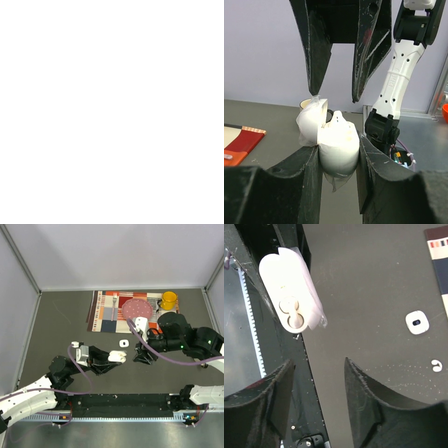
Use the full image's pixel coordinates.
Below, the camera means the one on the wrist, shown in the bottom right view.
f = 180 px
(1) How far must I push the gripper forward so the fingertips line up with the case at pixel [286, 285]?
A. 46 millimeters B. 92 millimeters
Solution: A
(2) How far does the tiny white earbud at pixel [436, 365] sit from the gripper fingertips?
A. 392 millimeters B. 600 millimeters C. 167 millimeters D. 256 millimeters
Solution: A
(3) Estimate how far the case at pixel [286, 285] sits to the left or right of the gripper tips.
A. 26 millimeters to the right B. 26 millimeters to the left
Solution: B
